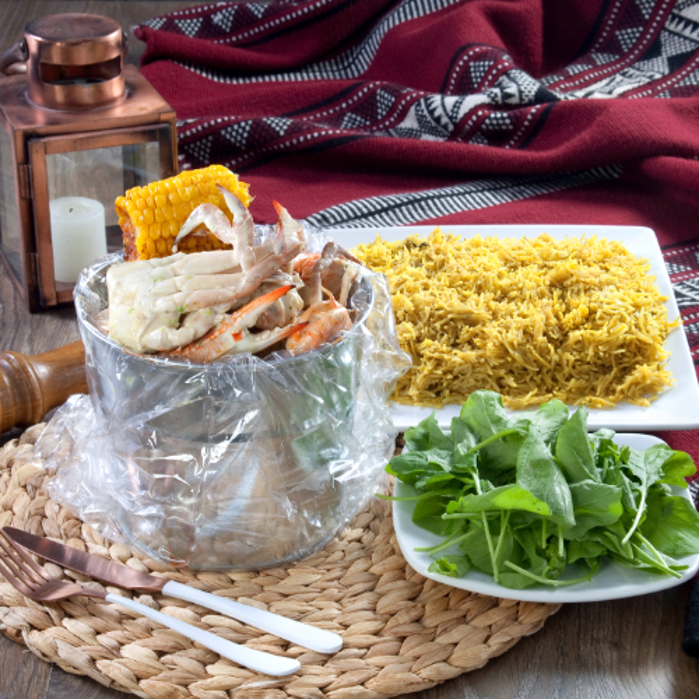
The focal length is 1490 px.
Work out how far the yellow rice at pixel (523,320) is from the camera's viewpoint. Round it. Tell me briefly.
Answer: Around 117 cm.
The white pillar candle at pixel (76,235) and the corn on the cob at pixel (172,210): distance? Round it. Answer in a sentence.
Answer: The distance is about 33 cm.
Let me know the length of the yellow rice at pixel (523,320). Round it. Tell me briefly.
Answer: Roughly 25 cm at its longest.
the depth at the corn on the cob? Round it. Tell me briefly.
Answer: 98 cm, roughly.
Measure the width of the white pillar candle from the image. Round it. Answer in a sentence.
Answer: It measures about 5 cm.
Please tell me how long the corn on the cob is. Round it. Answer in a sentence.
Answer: It's about 8 cm long.
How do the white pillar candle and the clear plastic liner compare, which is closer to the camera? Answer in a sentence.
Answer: That's the clear plastic liner.
